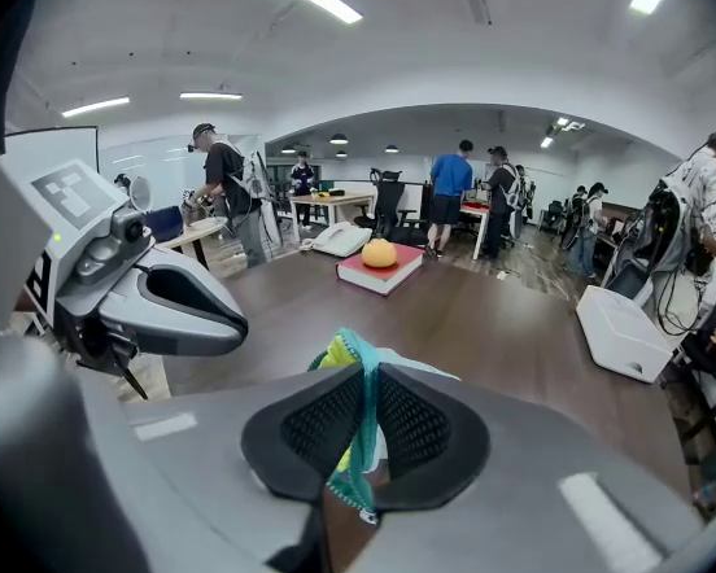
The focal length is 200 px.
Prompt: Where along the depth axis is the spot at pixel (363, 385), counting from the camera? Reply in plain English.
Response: It's 0.11 meters away.

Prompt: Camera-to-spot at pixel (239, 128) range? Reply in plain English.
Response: 3.57 meters from the camera.

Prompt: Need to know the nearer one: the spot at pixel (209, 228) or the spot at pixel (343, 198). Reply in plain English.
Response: The spot at pixel (209, 228), I think.

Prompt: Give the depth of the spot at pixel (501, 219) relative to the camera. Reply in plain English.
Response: It's 2.50 meters away.

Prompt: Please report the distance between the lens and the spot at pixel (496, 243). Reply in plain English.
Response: 2.71 meters.

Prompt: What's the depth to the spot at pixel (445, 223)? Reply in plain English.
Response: Close to 2.41 meters.

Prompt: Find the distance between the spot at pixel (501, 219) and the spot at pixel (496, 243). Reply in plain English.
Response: Around 0.40 meters, point to point.

